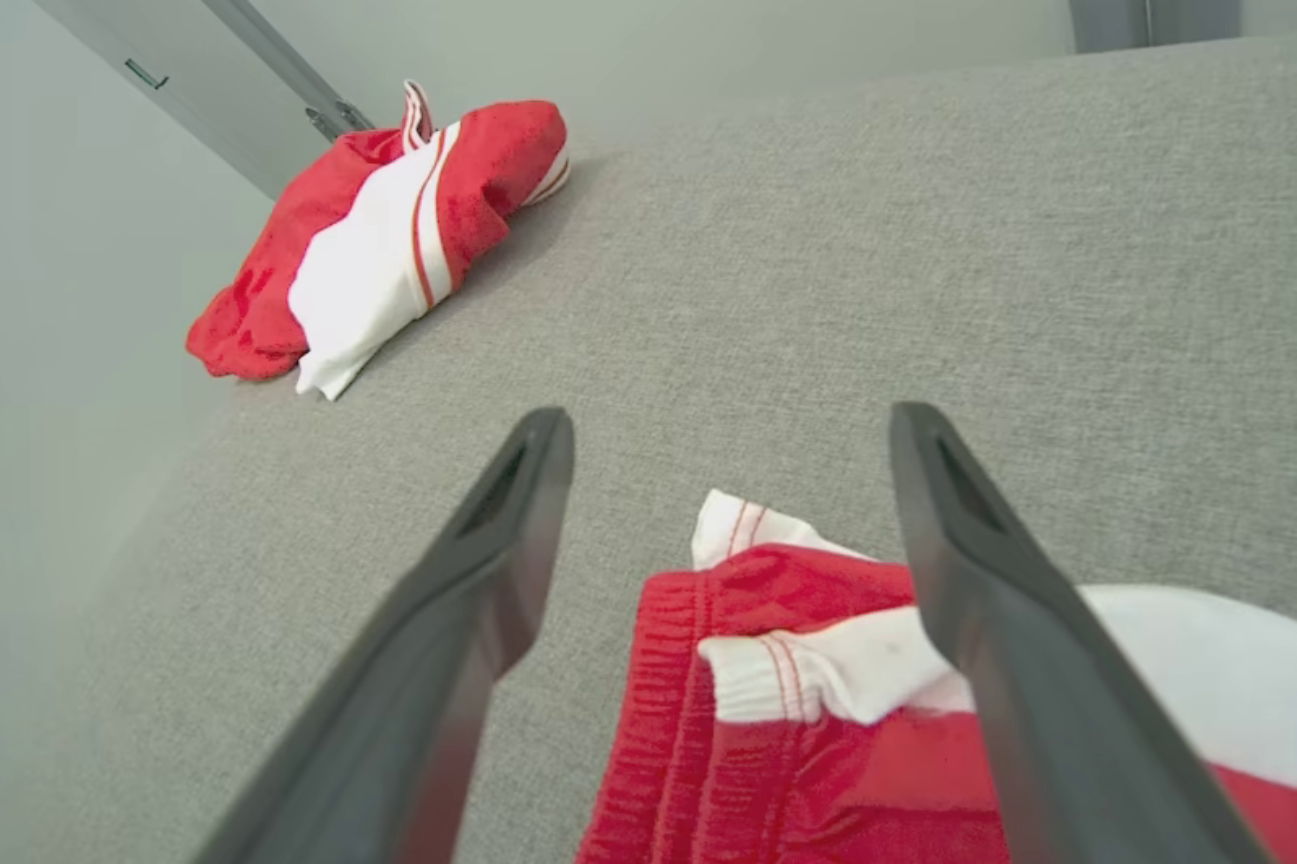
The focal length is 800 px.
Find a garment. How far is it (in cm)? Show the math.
Position in the image: (386, 260)
Endpoints: (304, 339), (545, 102)
Apparent size = sqrt((545 - 304)^2 + (339 - 102)^2) = 338 px
Actual size: about 17.3 cm
Depth = focal length * actual size / apparent size = 800 * 17.3 / 338 = 40.9 cm
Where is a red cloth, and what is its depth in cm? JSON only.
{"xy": [790, 832], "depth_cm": 16.4}
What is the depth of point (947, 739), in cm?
15.0
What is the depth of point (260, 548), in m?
0.36
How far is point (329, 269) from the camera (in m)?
0.41
